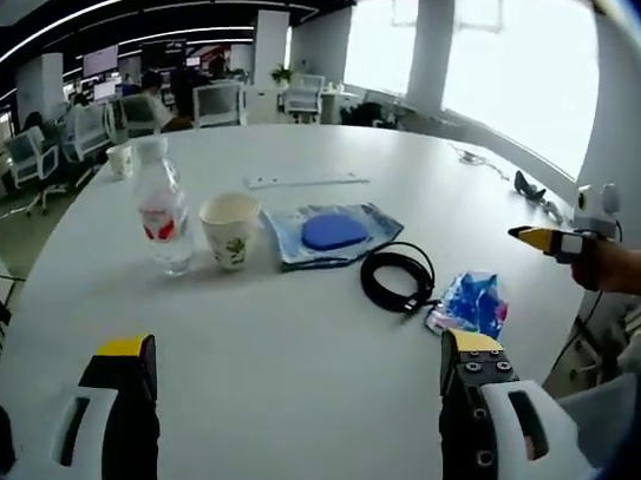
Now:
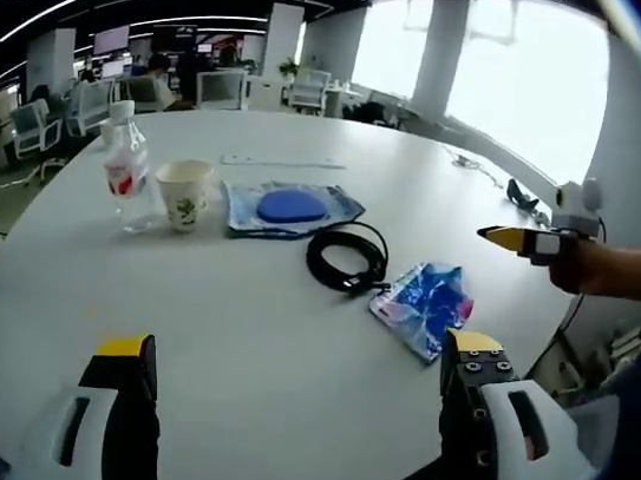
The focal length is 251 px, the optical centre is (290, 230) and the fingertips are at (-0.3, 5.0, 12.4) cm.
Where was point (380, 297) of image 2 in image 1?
[434, 313]
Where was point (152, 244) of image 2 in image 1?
[200, 287]
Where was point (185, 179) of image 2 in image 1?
[234, 219]
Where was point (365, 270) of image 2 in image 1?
[416, 289]
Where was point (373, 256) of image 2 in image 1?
[420, 274]
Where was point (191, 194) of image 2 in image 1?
[242, 233]
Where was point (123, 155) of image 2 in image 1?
[159, 196]
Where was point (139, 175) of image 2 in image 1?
[181, 217]
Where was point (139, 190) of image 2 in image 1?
[182, 233]
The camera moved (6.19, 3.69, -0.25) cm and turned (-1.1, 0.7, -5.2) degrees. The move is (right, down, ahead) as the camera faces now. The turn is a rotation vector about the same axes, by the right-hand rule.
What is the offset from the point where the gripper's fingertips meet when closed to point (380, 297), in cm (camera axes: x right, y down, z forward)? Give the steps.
Same point in image 1: (434, 313)
Lens distortion: too large to triangulate
Estimated depth ~ 27.3 cm
Right of the camera ~ 10.6 cm
Down from the camera ~ 7.9 cm
From the fingertips = (right, down, depth) - fingertips = (10.6, 7.9, 27.3) - (-0.3, 5.0, 12.4) = (10.9, 2.9, 14.9) cm
Would closing now pinch that exact spot? no
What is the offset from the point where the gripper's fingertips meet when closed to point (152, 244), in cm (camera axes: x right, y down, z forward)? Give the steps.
Same point in image 1: (200, 287)
Lens distortion: too large to triangulate
Estimated depth ~ 29.5 cm
Right of the camera ~ -18.2 cm
Down from the camera ~ 1.9 cm
From the fingertips = (right, down, depth) - fingertips = (-18.2, 1.9, 29.5) - (-0.3, 5.0, 12.4) = (-17.9, -3.1, 17.1) cm
Would closing now pinch that exact spot? no
